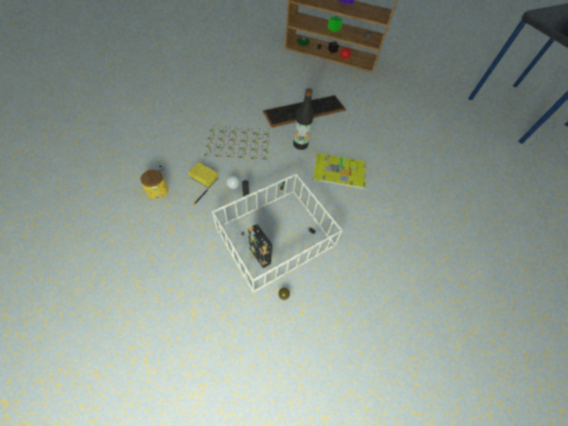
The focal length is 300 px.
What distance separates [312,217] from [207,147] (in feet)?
2.006

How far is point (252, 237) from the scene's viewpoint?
3.325 ft

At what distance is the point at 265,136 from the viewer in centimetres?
147.9

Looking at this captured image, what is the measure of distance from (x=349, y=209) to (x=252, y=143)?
22.35 inches

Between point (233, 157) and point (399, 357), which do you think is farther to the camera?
point (233, 157)

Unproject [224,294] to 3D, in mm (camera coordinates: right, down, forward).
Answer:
(-210, 284, 1044)

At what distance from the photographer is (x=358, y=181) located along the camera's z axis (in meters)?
1.349

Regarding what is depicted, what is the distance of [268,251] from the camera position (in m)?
1.004

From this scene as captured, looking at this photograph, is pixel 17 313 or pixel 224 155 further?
pixel 224 155

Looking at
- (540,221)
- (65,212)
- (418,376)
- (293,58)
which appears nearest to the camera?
(418,376)

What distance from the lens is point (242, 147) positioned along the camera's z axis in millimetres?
1427

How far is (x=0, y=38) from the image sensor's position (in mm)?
1772

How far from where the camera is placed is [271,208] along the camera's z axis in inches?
49.27

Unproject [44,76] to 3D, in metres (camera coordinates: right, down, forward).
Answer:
(-1.293, -0.737, 1.611)

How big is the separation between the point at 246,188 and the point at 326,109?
707 mm

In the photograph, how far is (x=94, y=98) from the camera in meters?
1.546

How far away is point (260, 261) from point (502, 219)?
1073mm
